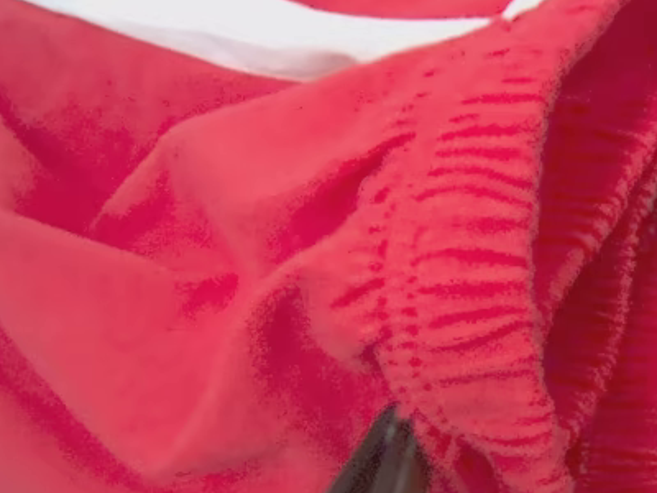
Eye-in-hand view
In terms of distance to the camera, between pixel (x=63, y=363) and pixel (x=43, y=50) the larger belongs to pixel (x=43, y=50).
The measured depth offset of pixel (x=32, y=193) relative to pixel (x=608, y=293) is eight centimetres.
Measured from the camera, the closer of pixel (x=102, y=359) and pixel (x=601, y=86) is pixel (x=601, y=86).
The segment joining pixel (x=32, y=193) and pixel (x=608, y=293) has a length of thirteen centimetres.
